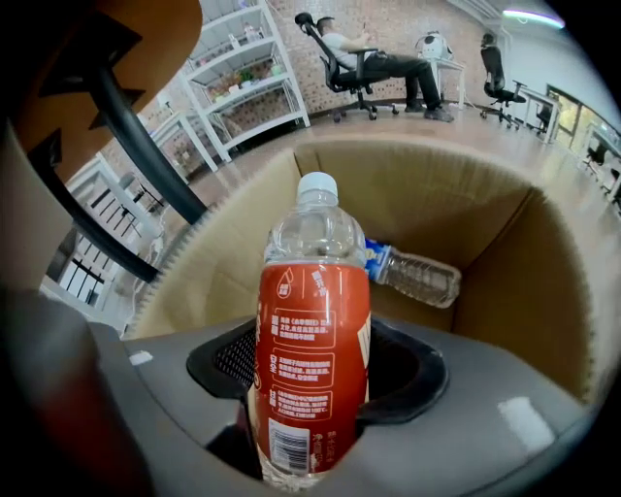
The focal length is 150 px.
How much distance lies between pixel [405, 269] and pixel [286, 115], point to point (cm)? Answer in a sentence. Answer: It's about 181.0 cm.
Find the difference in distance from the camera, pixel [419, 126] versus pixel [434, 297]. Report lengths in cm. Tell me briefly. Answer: Roughly 54.8 cm.
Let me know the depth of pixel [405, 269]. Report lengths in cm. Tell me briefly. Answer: 18.9 cm, roughly.
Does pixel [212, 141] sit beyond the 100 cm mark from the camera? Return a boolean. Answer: true
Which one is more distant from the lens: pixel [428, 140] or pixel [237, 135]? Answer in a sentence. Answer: Pixel [237, 135] is the more distant one.
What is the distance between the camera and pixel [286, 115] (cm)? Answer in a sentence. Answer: I'd say 124.6 cm.
